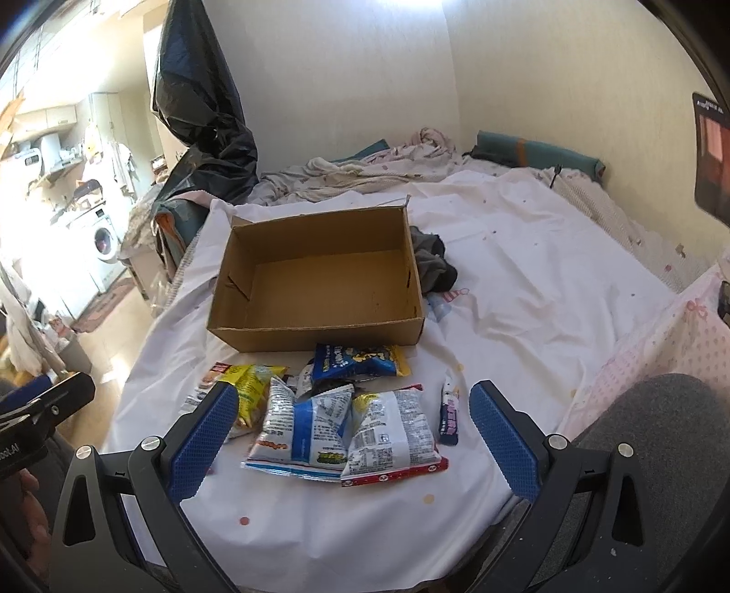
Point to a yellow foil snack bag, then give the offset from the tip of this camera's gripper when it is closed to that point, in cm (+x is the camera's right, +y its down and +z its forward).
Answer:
(251, 386), offset (-12.0, 6.0, 17.2)

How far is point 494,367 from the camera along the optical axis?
0.324m

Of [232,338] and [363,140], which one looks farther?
[363,140]

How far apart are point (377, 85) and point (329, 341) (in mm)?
1838

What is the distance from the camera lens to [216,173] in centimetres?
81.2

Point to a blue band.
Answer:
(303, 431)

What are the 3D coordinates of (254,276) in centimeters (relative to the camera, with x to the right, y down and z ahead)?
(-18.1, -4.9, 49.2)

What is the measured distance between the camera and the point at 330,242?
462 mm

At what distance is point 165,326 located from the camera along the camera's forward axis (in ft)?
1.553

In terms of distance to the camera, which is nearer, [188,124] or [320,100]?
[188,124]

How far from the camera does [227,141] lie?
3.144 ft

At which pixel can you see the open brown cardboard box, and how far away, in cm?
[319, 337], 35.0 cm

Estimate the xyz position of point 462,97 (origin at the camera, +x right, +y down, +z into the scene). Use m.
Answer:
(0.759, -1.429, 1.459)

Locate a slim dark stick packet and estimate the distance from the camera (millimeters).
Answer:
(450, 410), 271 millimeters

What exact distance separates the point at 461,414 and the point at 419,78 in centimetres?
202.5

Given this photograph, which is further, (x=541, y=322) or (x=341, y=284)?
(x=341, y=284)

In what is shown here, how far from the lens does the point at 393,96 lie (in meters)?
1.486

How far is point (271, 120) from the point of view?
148.6 cm

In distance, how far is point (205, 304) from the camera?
528mm

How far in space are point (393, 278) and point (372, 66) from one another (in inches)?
68.97

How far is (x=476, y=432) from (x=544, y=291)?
10.54 inches
